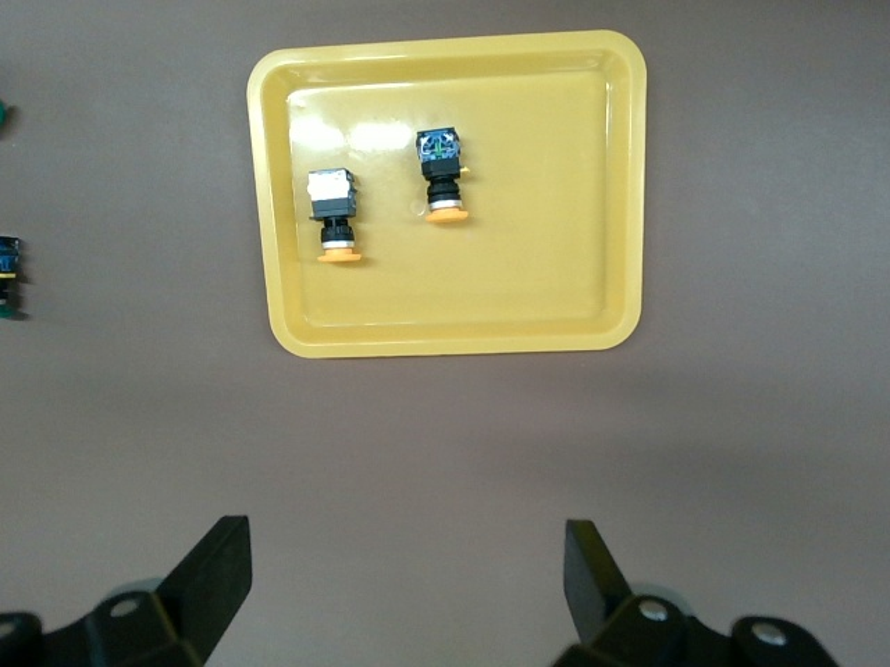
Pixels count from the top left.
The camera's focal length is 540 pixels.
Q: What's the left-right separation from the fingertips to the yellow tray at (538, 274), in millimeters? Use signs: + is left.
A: -98
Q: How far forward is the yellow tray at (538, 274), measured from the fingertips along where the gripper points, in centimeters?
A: 34.9
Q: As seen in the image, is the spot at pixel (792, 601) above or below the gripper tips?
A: below
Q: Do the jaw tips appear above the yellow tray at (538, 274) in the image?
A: no
